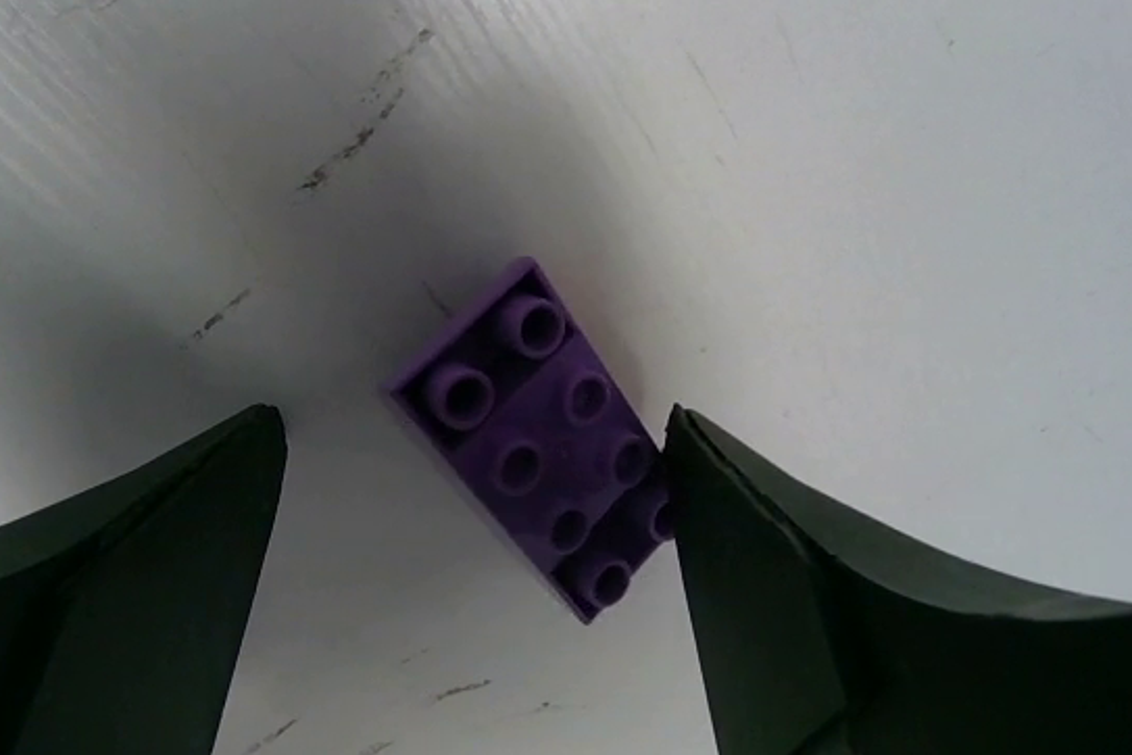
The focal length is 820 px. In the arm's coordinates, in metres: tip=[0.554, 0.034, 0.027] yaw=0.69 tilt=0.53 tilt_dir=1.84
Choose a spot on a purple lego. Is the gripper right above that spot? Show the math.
Purple lego: pixel (534, 432)
Going straight down, the gripper lands at: (472, 424)
Offset right in the picture: about 0.009 m
Offset up in the picture: about 0.004 m
Picture right, in the arm's axes = (cos(yaw), sin(yaw)) = (cos(0.69), sin(0.69)) = (0.771, 0.637)
Picture up, in the arm's axes = (-sin(yaw), cos(yaw)) = (-0.637, 0.771)
Move = offset right * picture right + offset up * picture up = 0.009 * (0.771, 0.637) + 0.004 * (-0.637, 0.771) = (0.004, 0.009) m
New position = tip + move = (0.554, 0.034) + (0.004, 0.009) = (0.558, 0.043) m
Distance to move = sqrt(0.004^2 + 0.009^2) = 0.010 m
Lined up (within 0.02 m)? 0.010 < 0.02, so yes
